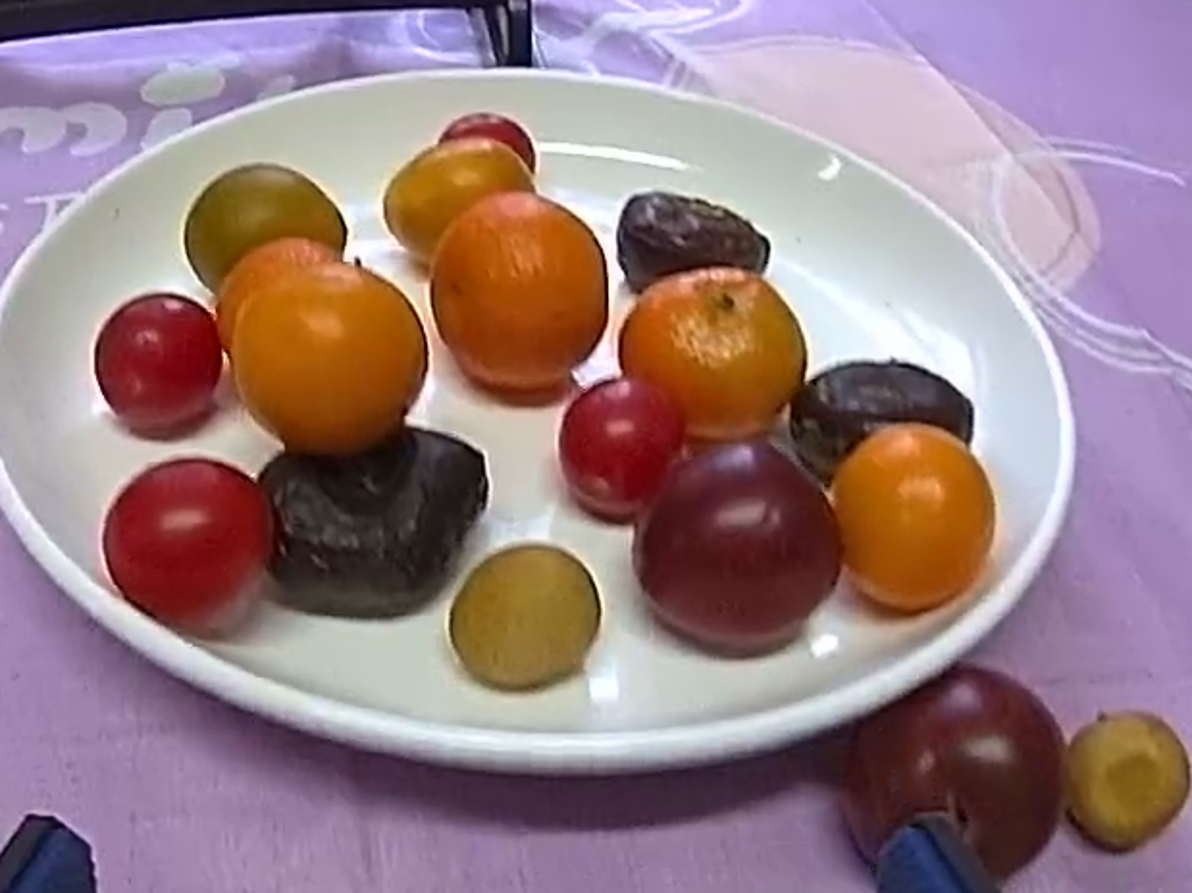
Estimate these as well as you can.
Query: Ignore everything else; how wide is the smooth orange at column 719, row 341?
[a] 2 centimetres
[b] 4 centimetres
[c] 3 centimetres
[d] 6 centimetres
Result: [b]
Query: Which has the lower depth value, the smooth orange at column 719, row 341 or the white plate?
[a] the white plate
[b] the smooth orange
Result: [b]
